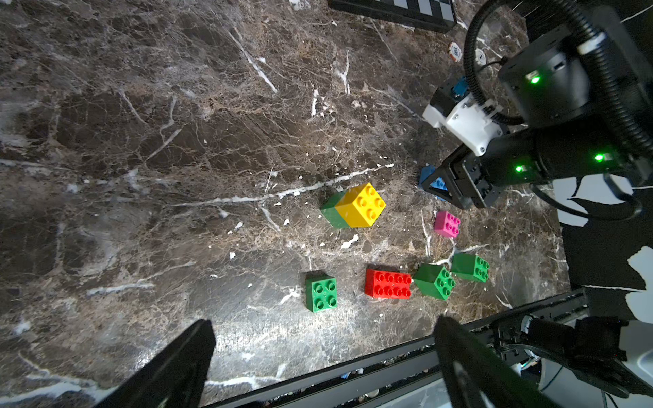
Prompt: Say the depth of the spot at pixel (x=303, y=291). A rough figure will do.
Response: 11 inches

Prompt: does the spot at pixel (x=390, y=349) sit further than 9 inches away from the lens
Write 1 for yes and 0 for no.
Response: 1

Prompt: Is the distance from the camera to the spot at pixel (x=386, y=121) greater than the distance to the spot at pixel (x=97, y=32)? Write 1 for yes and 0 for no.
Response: 1

